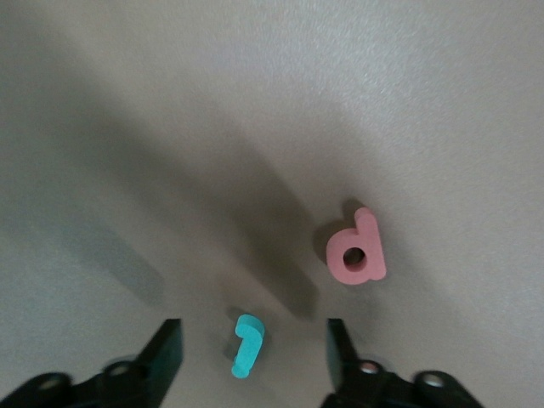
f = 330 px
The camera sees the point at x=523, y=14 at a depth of 121 millimeters.
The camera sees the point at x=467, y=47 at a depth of 125 millimeters.
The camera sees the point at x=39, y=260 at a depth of 167 millimeters.
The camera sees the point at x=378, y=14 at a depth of 125 millimeters.
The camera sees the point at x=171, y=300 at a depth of 167 millimeters.
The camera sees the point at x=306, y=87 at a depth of 134 millimeters.
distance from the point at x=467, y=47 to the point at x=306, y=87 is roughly 63 millimeters
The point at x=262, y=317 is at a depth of 165 millimeters.
